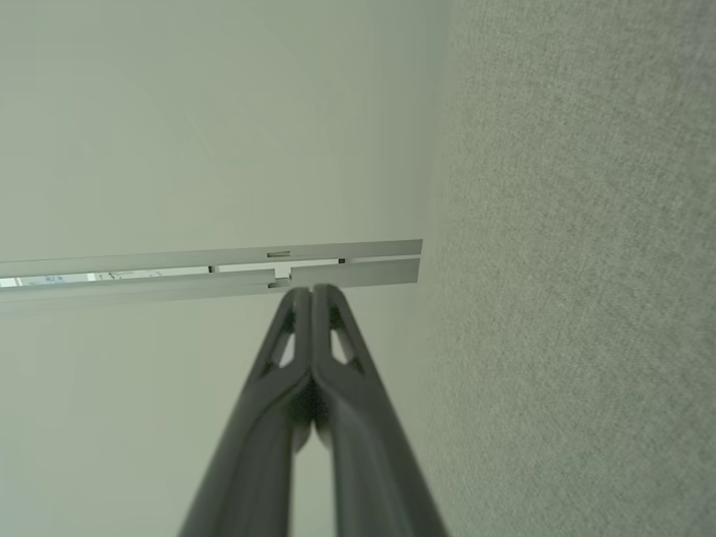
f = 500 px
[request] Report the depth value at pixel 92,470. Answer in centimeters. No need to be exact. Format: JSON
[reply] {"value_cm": 92}
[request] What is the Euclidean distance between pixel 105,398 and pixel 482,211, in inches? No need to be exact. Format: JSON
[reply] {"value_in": 31}
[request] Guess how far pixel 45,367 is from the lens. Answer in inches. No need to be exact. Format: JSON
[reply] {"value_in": 31}
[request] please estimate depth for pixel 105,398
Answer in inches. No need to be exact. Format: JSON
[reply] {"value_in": 33}
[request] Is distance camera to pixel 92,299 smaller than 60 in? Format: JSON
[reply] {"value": true}
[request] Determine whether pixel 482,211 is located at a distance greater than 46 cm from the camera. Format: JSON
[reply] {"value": false}
